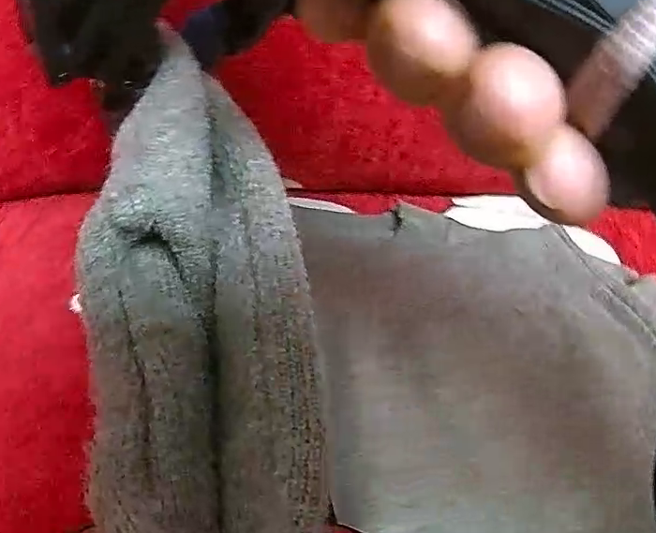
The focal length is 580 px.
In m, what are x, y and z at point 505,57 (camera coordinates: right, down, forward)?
(0.025, -0.028, 0.072)

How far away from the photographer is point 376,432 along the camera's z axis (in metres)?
0.234

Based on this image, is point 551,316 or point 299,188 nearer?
point 551,316

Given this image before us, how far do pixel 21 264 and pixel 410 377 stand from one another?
9.51 inches

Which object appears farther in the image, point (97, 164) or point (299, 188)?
point (299, 188)

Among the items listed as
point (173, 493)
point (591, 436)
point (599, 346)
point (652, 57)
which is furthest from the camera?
point (599, 346)

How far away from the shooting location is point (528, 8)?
6.7cm

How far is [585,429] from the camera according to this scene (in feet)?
0.791

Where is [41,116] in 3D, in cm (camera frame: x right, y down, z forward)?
(-17.1, -9.4, 31.5)

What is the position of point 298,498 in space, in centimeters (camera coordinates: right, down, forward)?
(-0.4, 3.4, 8.1)

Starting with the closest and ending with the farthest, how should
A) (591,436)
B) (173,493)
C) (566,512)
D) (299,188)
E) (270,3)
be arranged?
(173,493) < (270,3) < (566,512) < (591,436) < (299,188)

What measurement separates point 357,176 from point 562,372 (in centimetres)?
18.5

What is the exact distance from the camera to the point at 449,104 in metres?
0.082

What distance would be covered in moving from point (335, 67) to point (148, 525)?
0.944ft

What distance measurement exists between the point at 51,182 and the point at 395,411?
10.61 inches

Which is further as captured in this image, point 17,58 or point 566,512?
point 17,58

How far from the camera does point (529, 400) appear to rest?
0.253 meters

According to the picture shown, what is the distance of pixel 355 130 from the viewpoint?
0.348 m

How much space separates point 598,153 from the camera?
2.76 inches

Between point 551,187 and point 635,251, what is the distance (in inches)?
14.99

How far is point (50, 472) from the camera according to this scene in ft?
0.711

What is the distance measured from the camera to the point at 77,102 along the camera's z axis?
12.31 inches

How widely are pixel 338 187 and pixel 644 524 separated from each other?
27.8 centimetres
